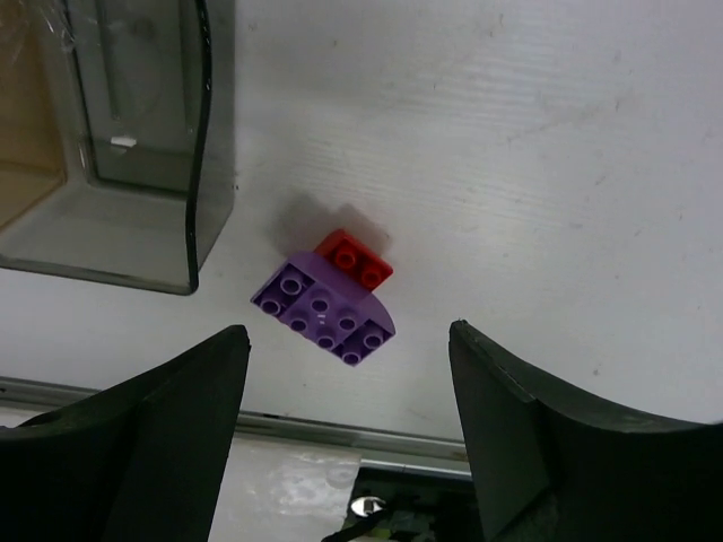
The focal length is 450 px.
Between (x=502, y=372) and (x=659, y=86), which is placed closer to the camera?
(x=502, y=372)

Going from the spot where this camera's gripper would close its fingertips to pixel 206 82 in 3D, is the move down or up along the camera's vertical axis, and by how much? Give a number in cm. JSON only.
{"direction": "up", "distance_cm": 8.6}

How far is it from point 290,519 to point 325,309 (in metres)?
0.275

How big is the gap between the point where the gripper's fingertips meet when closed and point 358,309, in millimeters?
54

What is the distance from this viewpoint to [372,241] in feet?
0.748

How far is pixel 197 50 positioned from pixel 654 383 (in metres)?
0.317

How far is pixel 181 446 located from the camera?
0.094 m

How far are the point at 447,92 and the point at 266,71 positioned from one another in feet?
0.248

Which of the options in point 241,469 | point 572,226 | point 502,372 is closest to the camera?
point 502,372

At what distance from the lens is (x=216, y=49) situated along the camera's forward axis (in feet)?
0.584

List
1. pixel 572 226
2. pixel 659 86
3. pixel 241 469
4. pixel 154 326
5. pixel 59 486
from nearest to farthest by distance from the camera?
pixel 59 486 < pixel 659 86 < pixel 572 226 < pixel 154 326 < pixel 241 469

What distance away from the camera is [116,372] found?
11.46 inches

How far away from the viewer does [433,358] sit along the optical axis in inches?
10.83

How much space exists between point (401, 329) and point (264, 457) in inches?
6.36

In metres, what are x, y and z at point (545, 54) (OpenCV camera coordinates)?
(0.072, -0.088, 0.176)

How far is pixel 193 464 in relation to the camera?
101 millimetres

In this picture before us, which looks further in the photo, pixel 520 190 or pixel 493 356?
pixel 520 190

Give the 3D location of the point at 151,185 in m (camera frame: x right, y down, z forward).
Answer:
(-0.102, -0.043, 0.213)

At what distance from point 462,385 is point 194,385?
73mm

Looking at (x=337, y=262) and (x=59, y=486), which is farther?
(x=337, y=262)

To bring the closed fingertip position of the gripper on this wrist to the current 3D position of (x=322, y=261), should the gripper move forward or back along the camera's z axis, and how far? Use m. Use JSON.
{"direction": "forward", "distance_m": 0.061}

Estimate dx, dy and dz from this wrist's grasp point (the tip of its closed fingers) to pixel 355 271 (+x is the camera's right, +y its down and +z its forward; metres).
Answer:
(0.001, -0.021, 0.068)

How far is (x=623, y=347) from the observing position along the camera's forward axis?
0.871 ft

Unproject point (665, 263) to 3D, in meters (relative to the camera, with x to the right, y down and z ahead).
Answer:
(0.158, -0.006, 0.231)

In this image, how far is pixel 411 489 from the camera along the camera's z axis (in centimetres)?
35.9

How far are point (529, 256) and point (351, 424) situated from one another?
170mm

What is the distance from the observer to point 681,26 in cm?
16.9
